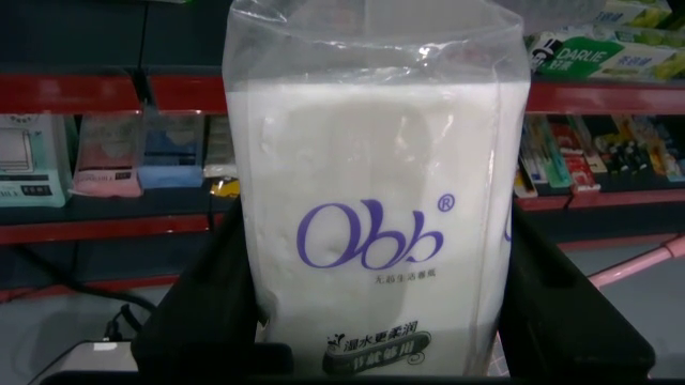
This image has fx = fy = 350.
Depth ordering question: the point at x=668, y=176 in front of the point at x=70, y=26 relative to the camera? True or false?
false
Identify the one closer to the camera: the point at x=155, y=157 or the point at x=678, y=276.
the point at x=155, y=157
Can you estimate how far the point at x=668, y=176 is from the point at x=117, y=142 (cm)?
approx. 131.2 cm
How far does the camera sit from the point at x=117, y=142 (cm)?
approx. 68.6 cm
Please report the distance between the lens and the point at x=121, y=198. I need it in cm.
approx. 67.9 cm
How much distance separates the camera from the point at x=118, y=85 (cm)?
approx. 32.5 cm
Give the 3D distance separating the point at x=70, y=26 and the point at x=118, y=85. I need it in cm.
approx. 7.5 cm
